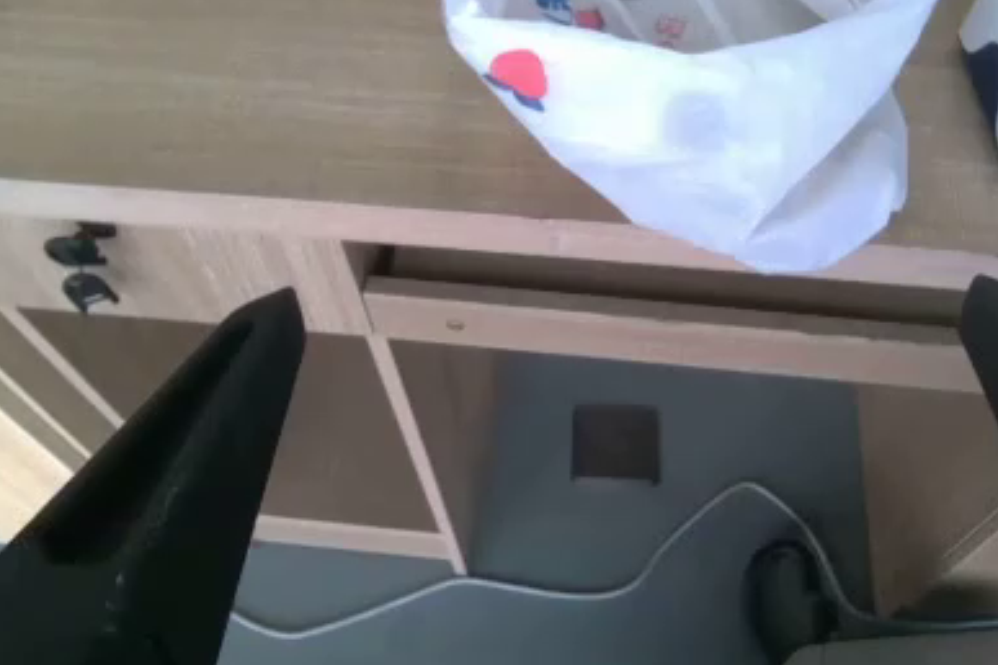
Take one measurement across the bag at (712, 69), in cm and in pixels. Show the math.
Real size ≈ 19.6 cm
Opposite edges: (478, 69), (898, 69)
Size in the image = 898 - 478 = 420 px
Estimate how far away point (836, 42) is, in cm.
37.7
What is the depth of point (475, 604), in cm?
104.3
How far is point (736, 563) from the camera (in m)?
1.066
